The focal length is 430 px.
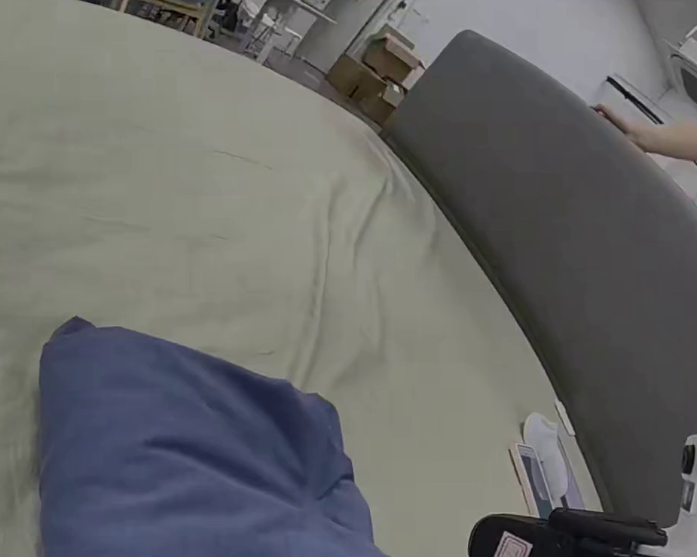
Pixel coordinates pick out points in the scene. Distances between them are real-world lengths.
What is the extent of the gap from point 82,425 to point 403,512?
274 mm

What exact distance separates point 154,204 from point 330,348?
0.228 meters

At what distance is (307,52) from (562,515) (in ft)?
23.255

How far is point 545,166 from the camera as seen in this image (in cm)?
102.6

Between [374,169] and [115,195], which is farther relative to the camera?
[374,169]

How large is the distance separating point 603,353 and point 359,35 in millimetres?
6596

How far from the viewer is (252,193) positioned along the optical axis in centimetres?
54.6

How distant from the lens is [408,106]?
1.450 metres

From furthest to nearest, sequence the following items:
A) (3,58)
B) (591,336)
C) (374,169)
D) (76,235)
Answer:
(374,169) → (591,336) → (3,58) → (76,235)

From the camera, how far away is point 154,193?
0.415m

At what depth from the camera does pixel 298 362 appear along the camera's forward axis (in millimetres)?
369

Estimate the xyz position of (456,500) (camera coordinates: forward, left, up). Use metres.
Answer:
(0.389, -0.119, -0.214)

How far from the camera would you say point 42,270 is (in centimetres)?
25.9

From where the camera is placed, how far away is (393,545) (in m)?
0.295

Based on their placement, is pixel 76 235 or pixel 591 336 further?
pixel 591 336

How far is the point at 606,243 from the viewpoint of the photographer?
0.869 metres

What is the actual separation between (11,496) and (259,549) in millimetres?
134

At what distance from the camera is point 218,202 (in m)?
0.479

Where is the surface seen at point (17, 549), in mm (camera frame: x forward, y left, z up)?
(130, 155, -123)

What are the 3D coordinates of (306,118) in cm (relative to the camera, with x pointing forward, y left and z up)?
(103.6, 8.7, 40.0)

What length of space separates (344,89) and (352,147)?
5.240 metres

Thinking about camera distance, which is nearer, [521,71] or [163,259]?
[163,259]

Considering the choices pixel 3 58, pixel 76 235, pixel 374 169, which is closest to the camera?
pixel 76 235
